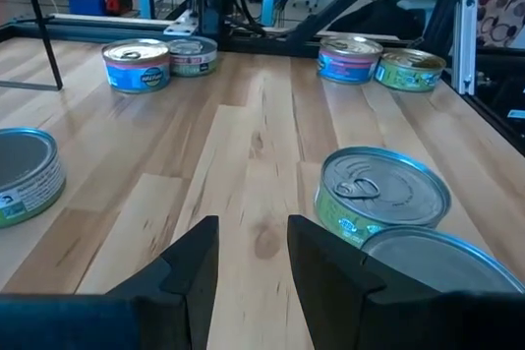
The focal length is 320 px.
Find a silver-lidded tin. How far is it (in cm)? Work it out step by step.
Location: (135, 56)
Endpoints: (106, 66), (169, 66)
Size in pixels = 169 - 106 = 63 px
Physical size ~ 7.6 cm
Distance from the camera = focal length * physical size / size in pixels = 320 * 7.6 / 63 = 38.6 cm
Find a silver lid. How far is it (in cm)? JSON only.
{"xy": [426, 253], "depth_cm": 17.6}
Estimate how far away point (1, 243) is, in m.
0.212
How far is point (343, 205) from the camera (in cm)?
20.5
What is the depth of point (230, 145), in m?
0.314
